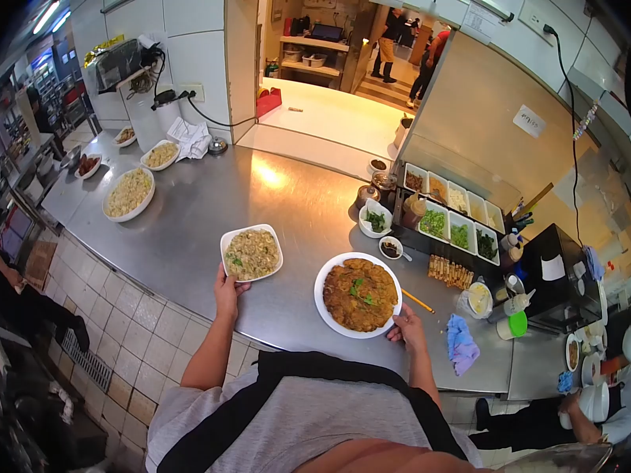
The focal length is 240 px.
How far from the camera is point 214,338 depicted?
424 millimetres

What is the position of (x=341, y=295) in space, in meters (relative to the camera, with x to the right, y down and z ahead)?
(0.063, 0.143, 0.572)

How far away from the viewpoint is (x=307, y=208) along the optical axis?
73.7 centimetres

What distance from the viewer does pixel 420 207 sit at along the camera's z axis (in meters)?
0.593

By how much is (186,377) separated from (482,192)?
105.5 cm

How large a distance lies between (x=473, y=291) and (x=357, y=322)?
399 millimetres

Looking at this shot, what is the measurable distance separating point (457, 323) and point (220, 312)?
2.076ft

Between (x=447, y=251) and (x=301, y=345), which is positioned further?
(x=447, y=251)

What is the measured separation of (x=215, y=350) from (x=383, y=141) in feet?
3.465

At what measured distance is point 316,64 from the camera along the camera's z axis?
8.668ft

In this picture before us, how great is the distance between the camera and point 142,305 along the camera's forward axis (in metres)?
1.263

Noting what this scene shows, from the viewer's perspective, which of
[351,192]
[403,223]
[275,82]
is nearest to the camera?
[403,223]

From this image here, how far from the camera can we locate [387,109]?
3.967ft

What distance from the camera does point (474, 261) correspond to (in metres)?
0.680

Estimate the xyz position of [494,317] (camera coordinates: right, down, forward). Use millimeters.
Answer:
(599, 261, 613)

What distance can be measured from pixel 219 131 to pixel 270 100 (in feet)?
1.248

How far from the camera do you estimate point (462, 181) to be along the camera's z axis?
75.1cm

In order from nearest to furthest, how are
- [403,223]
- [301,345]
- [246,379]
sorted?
[246,379], [301,345], [403,223]

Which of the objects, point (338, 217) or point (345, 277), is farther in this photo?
point (338, 217)

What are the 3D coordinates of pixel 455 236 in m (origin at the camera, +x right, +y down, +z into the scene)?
(0.457, -0.005, 0.700)

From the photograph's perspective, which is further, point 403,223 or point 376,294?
point 403,223

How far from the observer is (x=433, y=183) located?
0.783m

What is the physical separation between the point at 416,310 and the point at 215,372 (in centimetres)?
52.4
